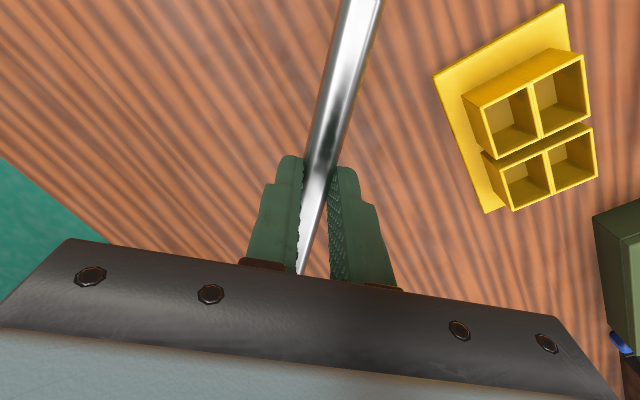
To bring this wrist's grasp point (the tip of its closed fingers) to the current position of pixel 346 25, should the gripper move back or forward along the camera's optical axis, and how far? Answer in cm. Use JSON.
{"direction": "back", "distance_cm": 4.1}

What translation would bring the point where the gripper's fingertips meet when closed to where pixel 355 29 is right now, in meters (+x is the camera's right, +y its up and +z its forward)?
(0.015, 0.051, -0.040)

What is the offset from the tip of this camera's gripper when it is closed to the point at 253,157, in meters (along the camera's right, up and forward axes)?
(-0.061, 0.030, 0.144)

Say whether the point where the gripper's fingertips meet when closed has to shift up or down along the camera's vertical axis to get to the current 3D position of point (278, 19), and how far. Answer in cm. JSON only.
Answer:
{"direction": "up", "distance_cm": 12.6}

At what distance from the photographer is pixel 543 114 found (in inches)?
10.17

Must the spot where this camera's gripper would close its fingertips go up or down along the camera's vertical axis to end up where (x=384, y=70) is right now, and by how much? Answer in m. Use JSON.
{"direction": "up", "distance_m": 0.096}

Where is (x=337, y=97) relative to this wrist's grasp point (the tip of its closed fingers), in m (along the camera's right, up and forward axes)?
(0.009, 0.031, -0.027)

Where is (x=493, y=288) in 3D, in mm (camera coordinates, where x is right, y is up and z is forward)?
(224, -114, 401)

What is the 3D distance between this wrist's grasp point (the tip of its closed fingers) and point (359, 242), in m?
0.059

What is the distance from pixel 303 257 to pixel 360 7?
120 millimetres

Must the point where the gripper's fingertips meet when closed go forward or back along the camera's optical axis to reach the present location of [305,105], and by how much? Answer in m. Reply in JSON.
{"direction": "forward", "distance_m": 0.118}

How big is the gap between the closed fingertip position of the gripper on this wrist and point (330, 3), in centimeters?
15.6

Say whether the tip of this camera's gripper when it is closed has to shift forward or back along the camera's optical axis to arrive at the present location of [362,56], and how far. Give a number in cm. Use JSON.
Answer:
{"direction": "back", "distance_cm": 3.5}

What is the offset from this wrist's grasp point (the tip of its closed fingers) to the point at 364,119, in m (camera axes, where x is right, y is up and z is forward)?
(0.042, 0.062, 0.125)

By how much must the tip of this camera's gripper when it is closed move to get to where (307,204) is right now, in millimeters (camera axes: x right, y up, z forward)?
(-4, -12, 1)

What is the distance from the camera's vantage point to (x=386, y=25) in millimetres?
238

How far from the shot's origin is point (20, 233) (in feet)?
4.356

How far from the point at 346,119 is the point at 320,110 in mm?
12

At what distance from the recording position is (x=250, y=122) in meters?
0.278

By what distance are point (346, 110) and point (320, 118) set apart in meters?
0.011
